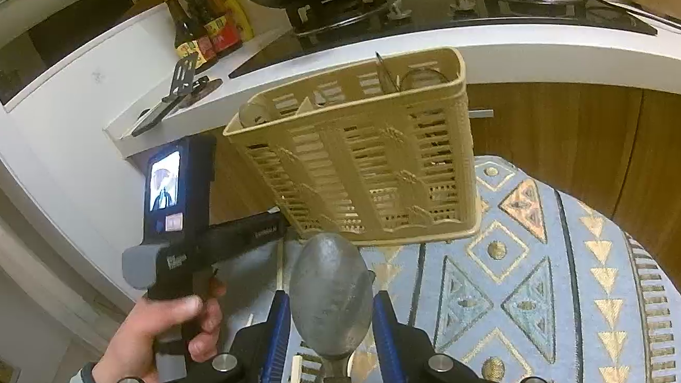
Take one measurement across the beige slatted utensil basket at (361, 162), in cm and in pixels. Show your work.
Real size ≈ 16.2 cm
Edge pixels: (340, 66), (362, 245)
Apparent size = √((362 − 340)² + (245 − 66)²) = 180 px
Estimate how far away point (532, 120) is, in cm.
34.1
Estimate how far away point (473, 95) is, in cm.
34.5
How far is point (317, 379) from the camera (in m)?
0.232
